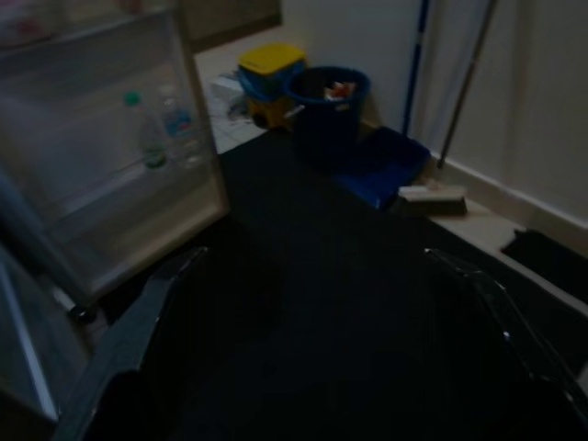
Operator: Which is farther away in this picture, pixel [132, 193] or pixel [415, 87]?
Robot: pixel [415, 87]
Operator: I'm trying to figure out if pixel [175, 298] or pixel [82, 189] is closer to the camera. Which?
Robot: pixel [175, 298]
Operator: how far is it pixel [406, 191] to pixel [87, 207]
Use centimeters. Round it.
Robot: about 82 centimeters
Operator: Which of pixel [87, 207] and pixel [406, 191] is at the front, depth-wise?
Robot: pixel [87, 207]
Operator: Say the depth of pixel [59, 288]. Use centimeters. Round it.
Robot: about 84 centimeters
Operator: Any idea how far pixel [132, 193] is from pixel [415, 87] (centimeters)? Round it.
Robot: about 84 centimeters
